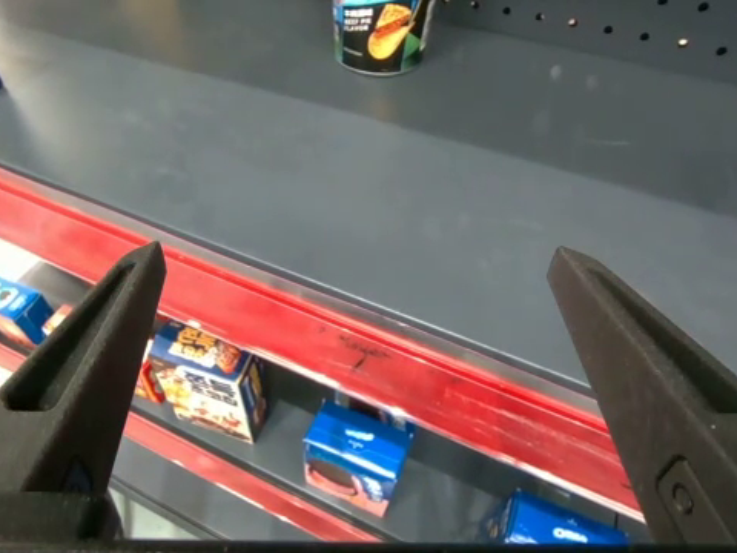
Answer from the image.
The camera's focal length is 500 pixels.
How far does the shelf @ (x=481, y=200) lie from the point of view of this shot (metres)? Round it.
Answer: roughly 0.32 m
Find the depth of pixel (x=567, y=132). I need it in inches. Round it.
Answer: roughly 15 in
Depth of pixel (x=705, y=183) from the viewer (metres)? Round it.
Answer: roughly 0.35 m
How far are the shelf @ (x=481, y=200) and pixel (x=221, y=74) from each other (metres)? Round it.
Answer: roughly 0.22 m
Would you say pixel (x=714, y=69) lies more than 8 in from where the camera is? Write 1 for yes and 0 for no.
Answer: 1
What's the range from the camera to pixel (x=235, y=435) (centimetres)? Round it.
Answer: roughly 57 cm
